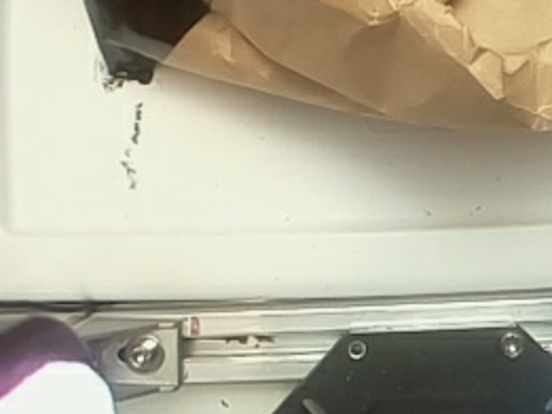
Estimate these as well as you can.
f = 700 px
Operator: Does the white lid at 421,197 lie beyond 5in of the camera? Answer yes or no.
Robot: yes
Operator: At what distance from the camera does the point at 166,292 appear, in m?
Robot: 0.302
